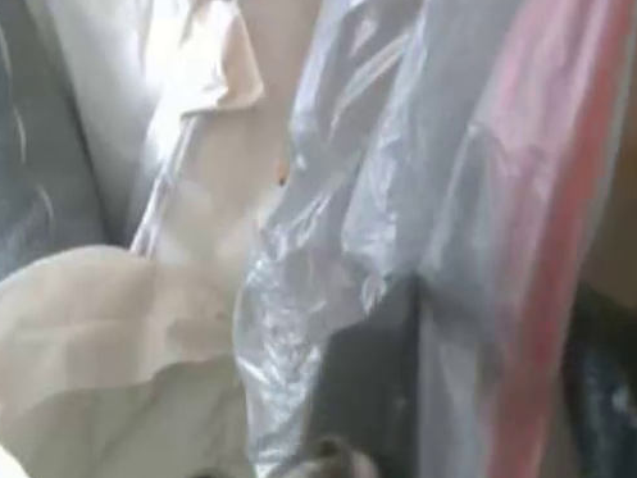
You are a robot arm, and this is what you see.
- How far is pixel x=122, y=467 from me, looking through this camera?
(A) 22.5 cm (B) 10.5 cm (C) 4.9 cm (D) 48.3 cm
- (D)
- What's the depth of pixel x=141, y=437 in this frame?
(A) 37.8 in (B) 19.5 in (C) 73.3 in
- (B)
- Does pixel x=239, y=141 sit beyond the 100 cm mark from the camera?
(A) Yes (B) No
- (B)
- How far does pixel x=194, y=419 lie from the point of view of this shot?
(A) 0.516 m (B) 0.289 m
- (A)
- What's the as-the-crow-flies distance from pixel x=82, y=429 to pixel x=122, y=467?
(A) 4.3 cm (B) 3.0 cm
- (A)
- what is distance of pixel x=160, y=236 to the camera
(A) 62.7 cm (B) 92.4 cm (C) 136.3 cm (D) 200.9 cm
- (A)
